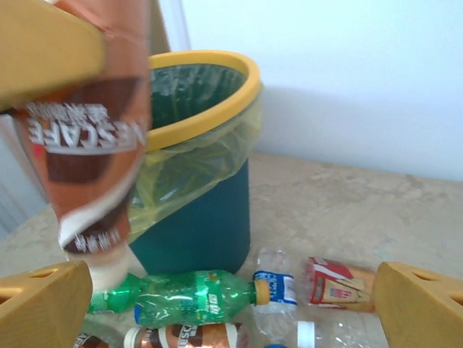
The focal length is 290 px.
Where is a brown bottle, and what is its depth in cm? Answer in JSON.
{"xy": [218, 335], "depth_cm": 33.3}
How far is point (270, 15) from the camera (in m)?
0.559
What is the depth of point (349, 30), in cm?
51.0
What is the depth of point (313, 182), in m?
0.627
